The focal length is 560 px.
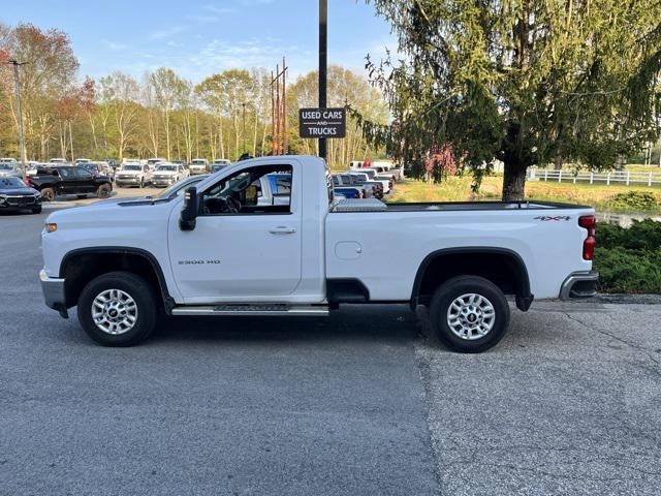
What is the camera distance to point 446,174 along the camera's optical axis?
1141 cm

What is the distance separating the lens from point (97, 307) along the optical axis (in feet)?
18.5

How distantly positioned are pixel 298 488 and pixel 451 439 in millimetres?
1154

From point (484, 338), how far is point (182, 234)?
3126mm

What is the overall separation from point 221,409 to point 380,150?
7.82 metres

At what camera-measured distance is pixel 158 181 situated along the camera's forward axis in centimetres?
4069

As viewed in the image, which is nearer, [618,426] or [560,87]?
[618,426]

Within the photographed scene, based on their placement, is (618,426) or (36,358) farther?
(36,358)

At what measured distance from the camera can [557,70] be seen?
9.50 metres

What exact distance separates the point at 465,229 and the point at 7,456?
13.3 ft

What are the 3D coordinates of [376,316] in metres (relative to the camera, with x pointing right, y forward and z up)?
(0.57, 6.98, -0.85)

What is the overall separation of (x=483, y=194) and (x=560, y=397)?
27.5 meters

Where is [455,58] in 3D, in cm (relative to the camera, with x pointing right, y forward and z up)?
(214, 958, 323)

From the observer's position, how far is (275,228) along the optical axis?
5.46 m

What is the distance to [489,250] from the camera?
5355 millimetres

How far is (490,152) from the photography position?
1009cm

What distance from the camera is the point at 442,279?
5863mm

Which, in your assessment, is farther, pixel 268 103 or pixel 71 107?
pixel 268 103

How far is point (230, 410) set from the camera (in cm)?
420

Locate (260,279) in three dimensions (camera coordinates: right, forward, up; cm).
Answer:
(-69, 553, -31)

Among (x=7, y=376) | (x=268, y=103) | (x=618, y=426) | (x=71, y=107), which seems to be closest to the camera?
(x=618, y=426)

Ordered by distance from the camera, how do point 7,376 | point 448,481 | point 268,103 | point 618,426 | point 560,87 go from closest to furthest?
point 448,481, point 618,426, point 7,376, point 560,87, point 268,103

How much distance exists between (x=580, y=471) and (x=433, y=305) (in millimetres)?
2353
